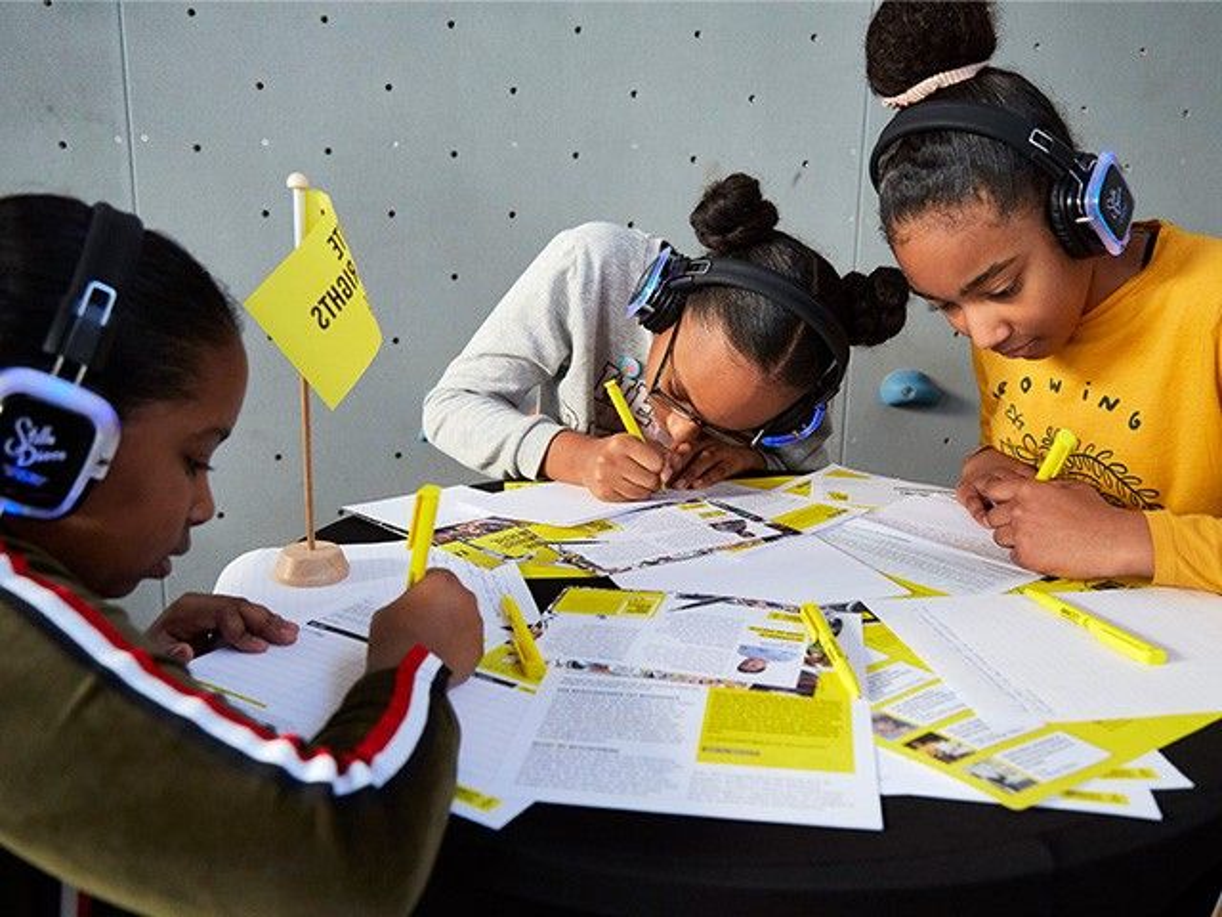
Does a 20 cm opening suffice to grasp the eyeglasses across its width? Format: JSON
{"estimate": true}
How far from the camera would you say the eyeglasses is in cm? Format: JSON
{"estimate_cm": 119.3}
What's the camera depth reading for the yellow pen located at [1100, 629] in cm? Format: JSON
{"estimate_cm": 86.8}
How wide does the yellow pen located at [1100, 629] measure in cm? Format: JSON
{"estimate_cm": 1.2}
